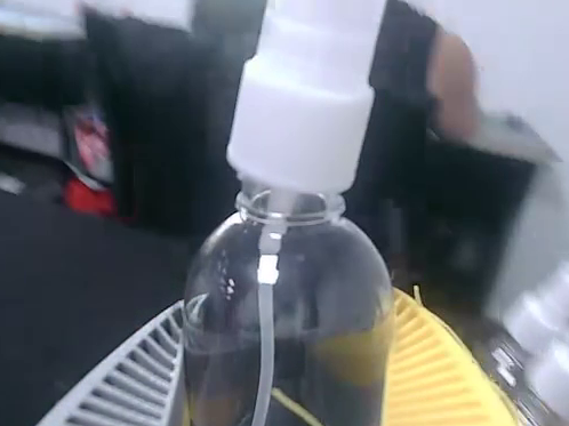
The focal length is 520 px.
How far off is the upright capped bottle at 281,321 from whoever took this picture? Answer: Approximately 0.093m.
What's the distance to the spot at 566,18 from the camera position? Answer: Approximately 1.499m.
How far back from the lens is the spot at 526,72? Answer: Approximately 1.584m.
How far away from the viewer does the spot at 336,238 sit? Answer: Approximately 0.097m.
